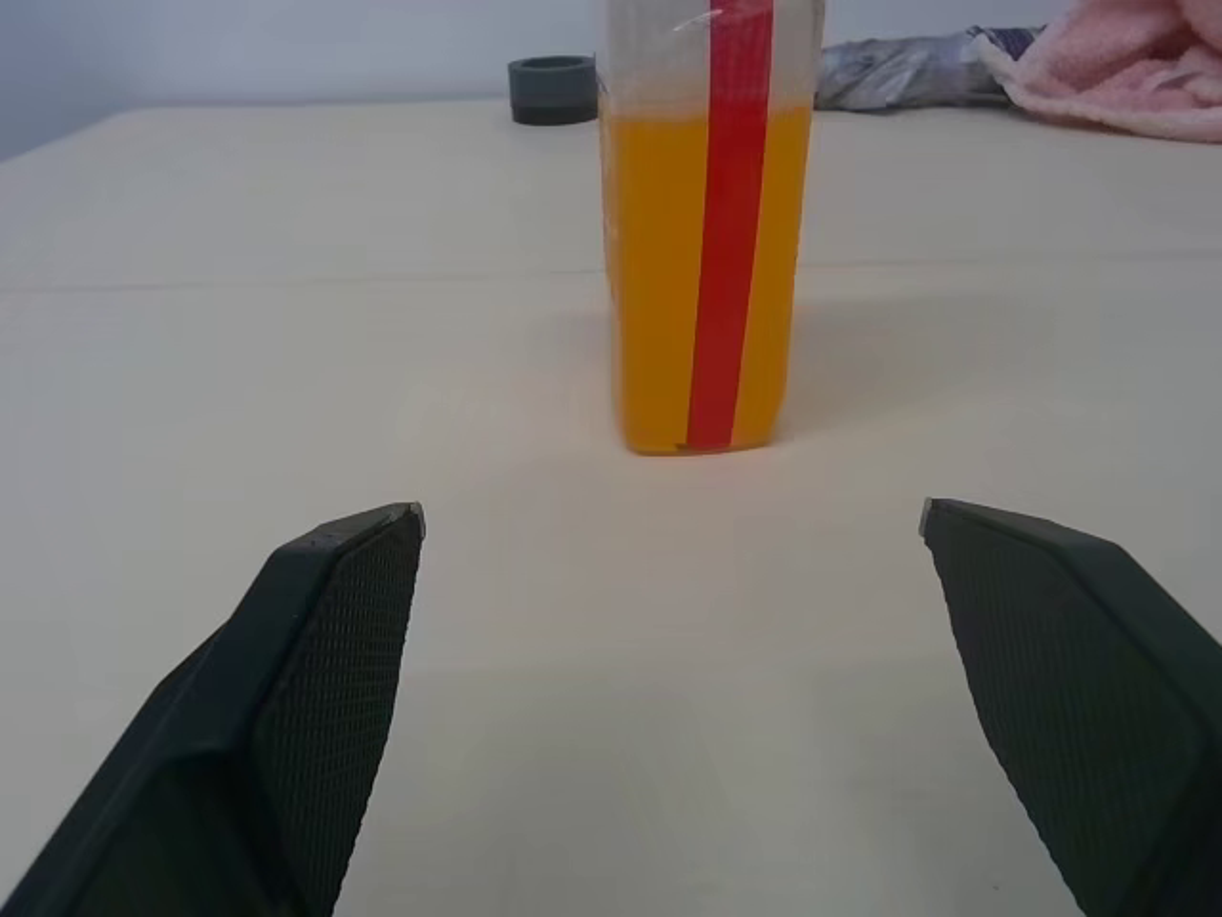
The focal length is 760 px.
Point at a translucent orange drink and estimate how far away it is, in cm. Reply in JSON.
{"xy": [659, 285], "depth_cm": 17.6}
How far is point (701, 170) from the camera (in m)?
0.16
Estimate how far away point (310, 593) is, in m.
0.07
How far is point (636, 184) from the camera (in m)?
0.17
